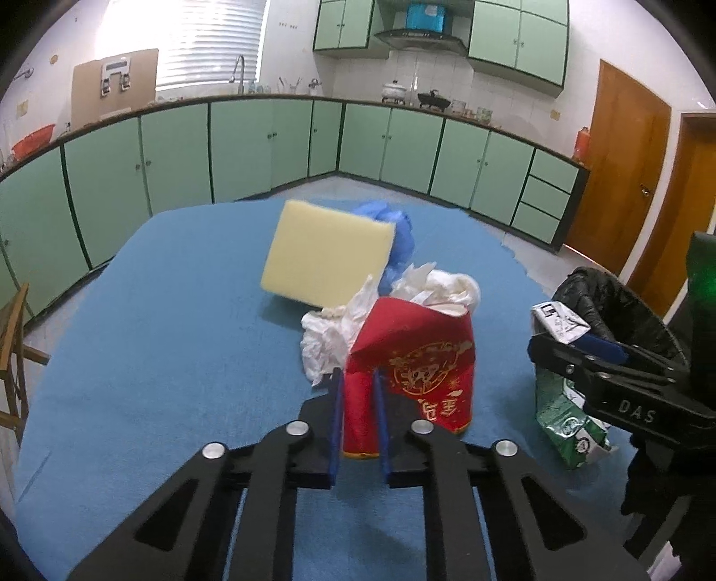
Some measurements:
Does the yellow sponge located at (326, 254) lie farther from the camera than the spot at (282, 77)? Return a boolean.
False
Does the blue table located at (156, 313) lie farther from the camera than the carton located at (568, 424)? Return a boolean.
True
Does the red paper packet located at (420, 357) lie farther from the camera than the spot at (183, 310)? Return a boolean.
False
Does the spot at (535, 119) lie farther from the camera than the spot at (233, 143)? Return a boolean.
True
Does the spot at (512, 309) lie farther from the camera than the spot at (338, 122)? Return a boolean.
False
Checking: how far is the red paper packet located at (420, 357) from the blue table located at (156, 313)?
23 cm.
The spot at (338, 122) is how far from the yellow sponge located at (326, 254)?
245 cm.
